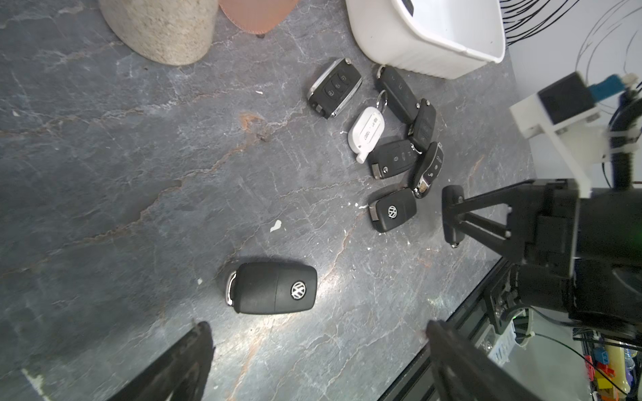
Input: How much further away from here is the point at <305, 92> than the point at <201, 208>, in millimetres? No need to be exact.
Output: Around 55mm, I think.
Input: From the camera, how far is the point at <297, 125>, in millimetres? No need to be exact.
Output: About 206mm.
Input: ok so the point at <267, 11> and the point at <168, 282>, which one is further away from the camera in this shot
Output: Farther: the point at <267, 11>
Input: Calculate the distance from the point at <201, 208> to the point at <233, 13>. Use millimetres. No need to be exact.
Output: The distance is about 140mm.
Input: How far is the point at <233, 13> from where the picture was taken, in millimetres? No need to be exact.
Output: 173mm from the camera.
Input: What is the depth value of the point at <241, 322>, in millimetres? No need to be exact.
Output: Its depth is about 165mm.
